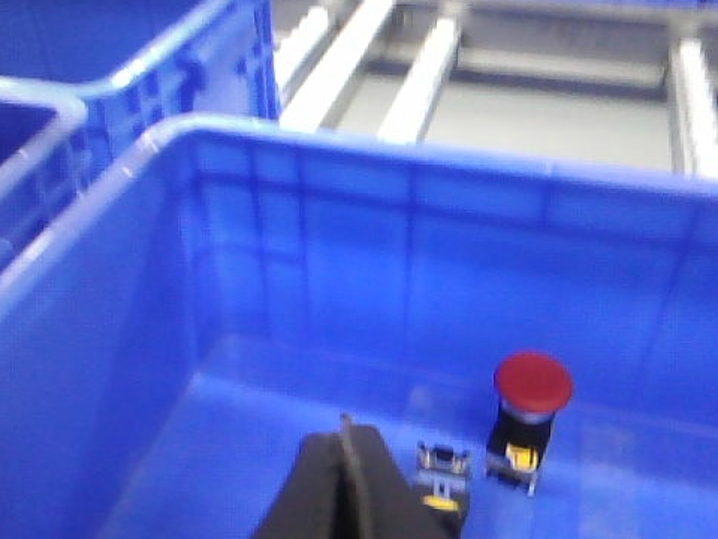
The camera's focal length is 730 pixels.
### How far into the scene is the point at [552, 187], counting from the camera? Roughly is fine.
36 centimeters

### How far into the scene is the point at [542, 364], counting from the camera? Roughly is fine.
37 centimeters

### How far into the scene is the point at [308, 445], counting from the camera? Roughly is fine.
11 centimeters

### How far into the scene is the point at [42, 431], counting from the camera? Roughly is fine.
31 centimeters

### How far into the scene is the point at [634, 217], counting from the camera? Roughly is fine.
35 centimeters

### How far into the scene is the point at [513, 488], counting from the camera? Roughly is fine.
39 centimeters

